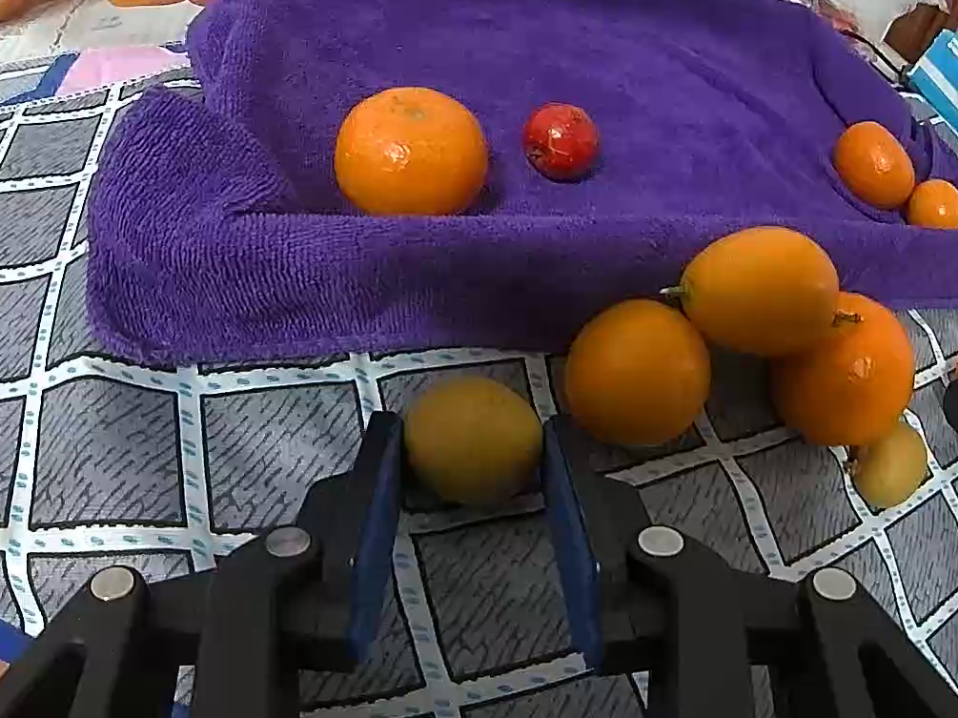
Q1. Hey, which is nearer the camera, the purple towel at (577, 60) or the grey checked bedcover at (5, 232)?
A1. It's the grey checked bedcover.

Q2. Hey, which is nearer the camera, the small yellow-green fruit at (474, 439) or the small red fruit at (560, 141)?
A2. It's the small yellow-green fruit.

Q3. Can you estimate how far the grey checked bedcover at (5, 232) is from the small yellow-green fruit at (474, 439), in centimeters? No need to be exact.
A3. They're about 15 cm apart.

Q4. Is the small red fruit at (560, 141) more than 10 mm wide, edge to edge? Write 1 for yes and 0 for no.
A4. 1

